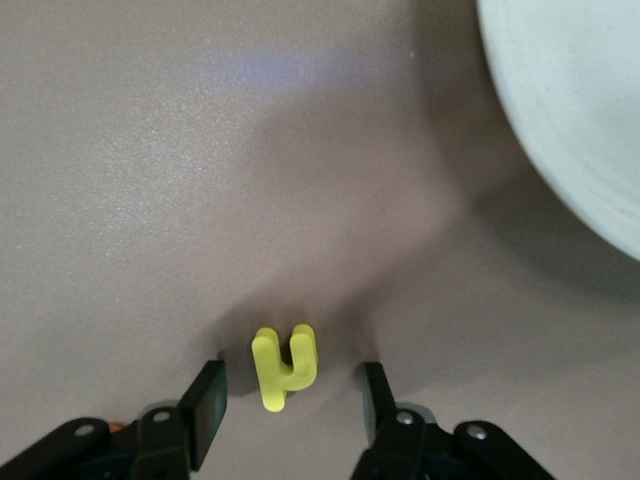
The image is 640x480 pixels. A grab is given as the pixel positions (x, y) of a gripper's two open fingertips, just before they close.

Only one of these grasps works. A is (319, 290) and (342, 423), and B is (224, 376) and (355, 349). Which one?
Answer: B

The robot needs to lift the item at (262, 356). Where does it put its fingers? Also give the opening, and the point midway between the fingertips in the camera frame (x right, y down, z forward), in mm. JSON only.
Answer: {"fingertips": [[233, 367], [344, 365]], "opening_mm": 44, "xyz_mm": [-13, 50, 153]}

